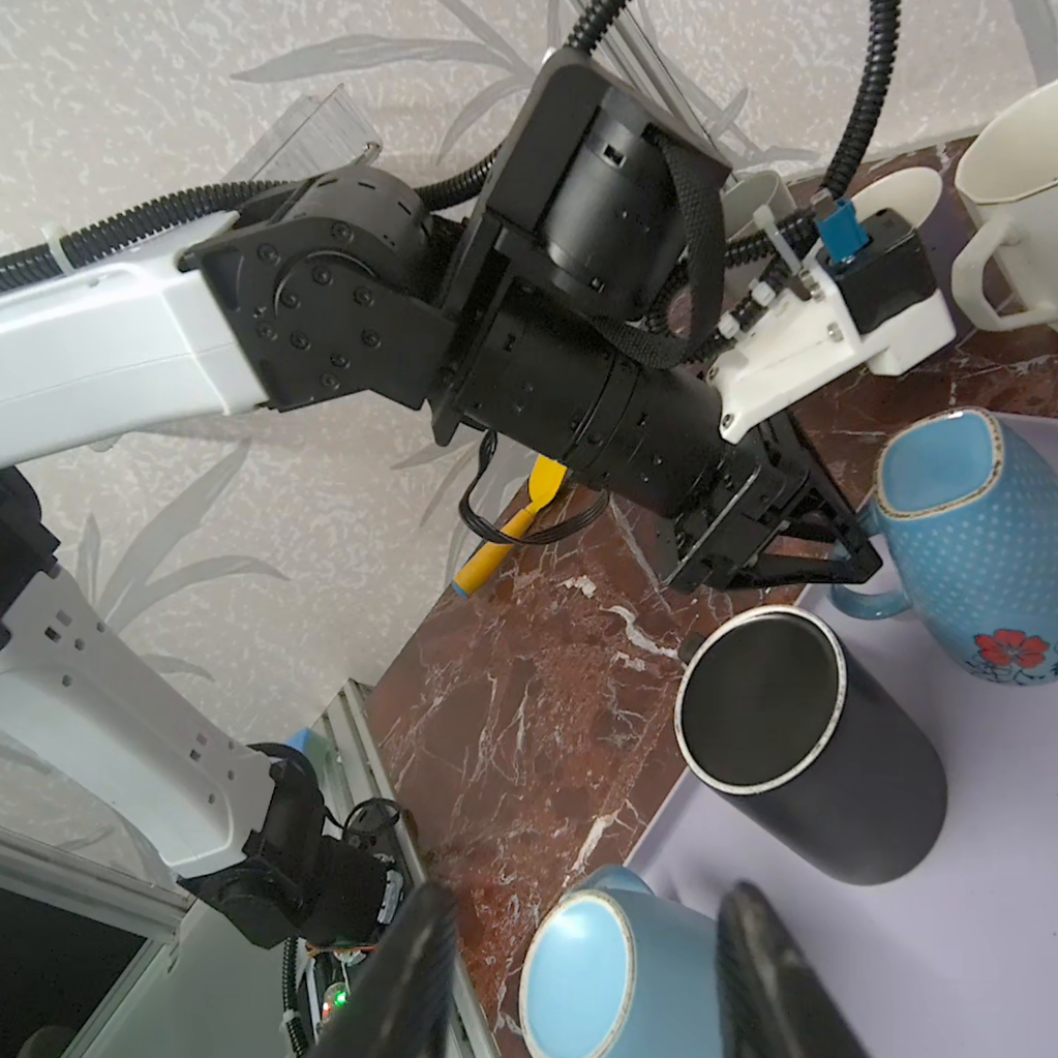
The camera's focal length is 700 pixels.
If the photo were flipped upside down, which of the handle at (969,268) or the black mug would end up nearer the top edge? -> the black mug
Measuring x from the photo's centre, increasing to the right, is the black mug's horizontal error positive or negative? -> positive
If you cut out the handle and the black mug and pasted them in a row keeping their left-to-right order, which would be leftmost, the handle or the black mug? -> the black mug
